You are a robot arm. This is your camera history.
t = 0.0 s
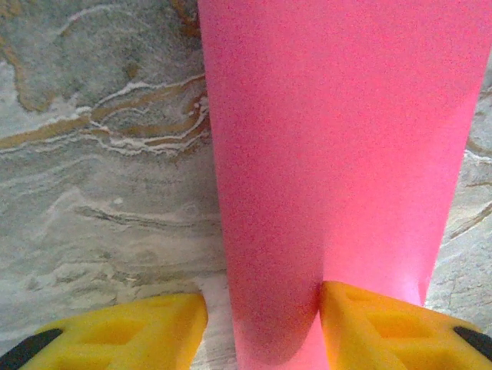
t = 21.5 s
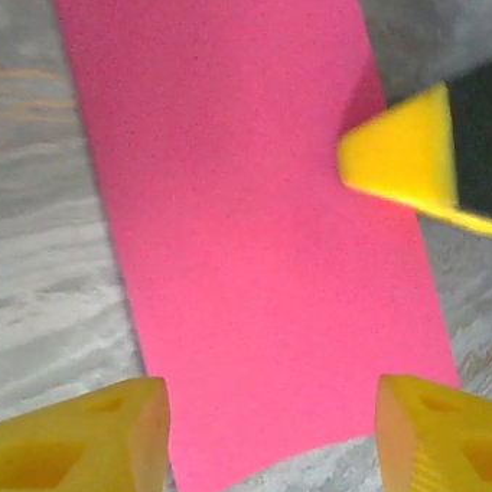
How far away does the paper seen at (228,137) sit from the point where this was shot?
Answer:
0.18 m
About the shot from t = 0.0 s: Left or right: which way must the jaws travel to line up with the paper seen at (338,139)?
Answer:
right
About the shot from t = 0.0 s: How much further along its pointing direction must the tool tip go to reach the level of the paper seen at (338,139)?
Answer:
0.01 m
